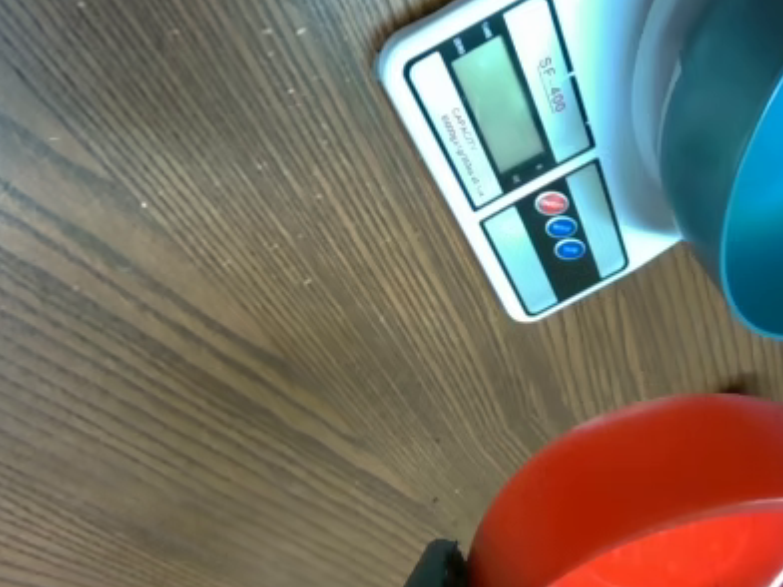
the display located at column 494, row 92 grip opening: 2 cm
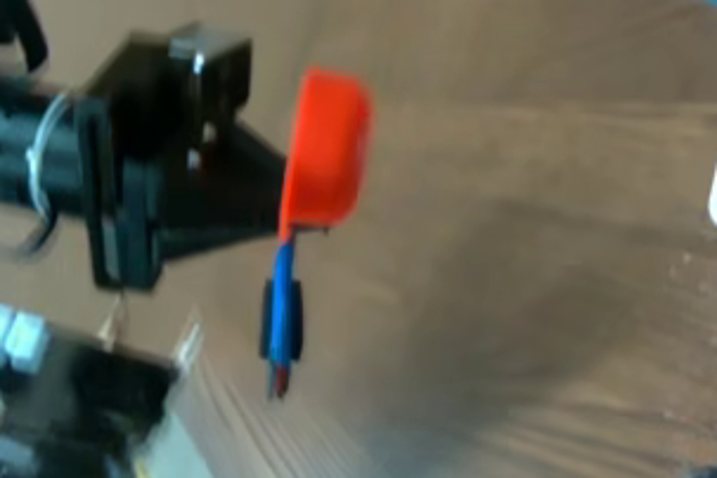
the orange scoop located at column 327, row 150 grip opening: 3 cm
